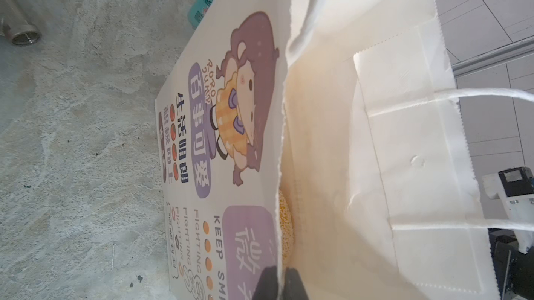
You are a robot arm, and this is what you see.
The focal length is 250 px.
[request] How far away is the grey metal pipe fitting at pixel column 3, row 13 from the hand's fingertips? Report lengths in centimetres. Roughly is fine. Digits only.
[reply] 32
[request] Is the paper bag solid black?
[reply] No, the bag is mostly white.
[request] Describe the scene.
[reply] A white paper bag with a cartoon girl and colourful lettering printed on its side stands open, with white handles and something yellowish inside. Around it are a mottled grey surface on the left and grey tiles on the right. A metal cylindrical piece sits in the top left corner, and a black and white device is at the right edge.
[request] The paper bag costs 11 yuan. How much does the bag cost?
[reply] 11 yuan
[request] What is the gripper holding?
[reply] It doesn't appear to be holding anything, though its dark tip is right by the paper bag at the bottom of the view.
